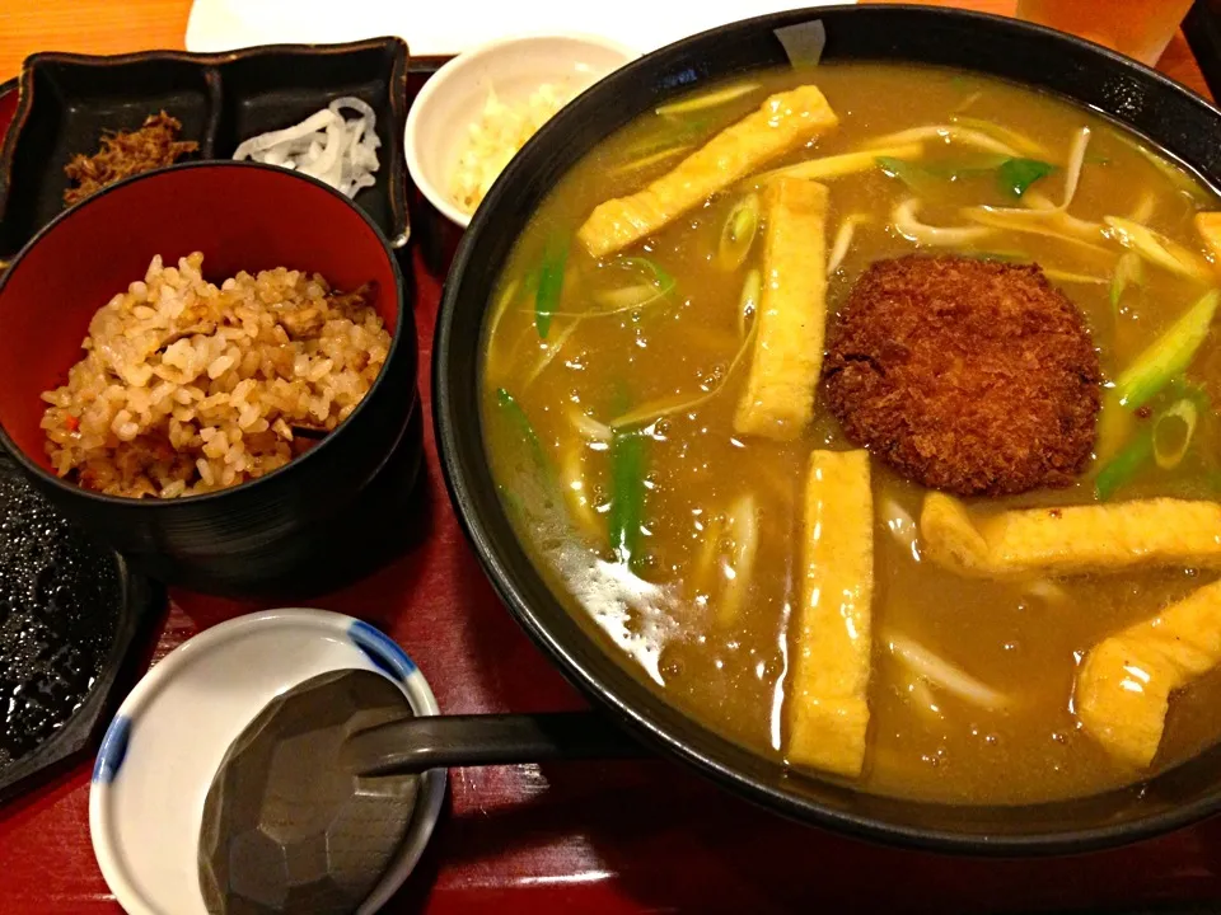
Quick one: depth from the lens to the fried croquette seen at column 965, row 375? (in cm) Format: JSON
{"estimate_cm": 27.9}

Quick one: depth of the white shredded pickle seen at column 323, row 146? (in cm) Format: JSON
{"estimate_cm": 42.1}

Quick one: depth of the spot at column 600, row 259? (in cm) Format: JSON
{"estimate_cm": 30.4}

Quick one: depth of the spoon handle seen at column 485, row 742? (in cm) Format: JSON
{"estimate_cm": 24.5}

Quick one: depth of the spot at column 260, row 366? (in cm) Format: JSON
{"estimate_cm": 30.7}

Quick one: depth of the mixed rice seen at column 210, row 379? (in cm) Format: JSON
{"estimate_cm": 29.9}

